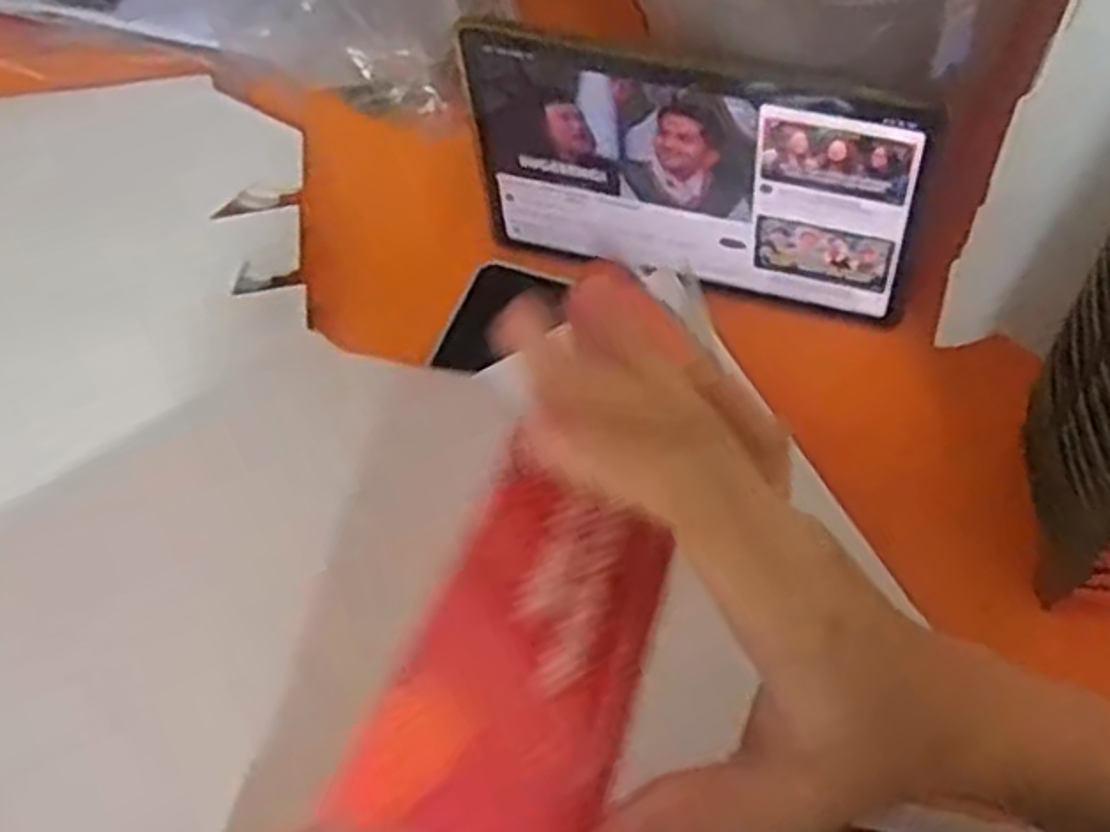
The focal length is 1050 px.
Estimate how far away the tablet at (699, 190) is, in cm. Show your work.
Endpoints: (466, 92), (925, 191)
Physical size ~ 25.8 cm
Size in the image = sqrt((925 - 466)**2 + (191 - 92)**2) = 470 px
Distance from the camera = focal length * physical size / size in the image = 1050 * 25.8 / 470 = 57.6 cm
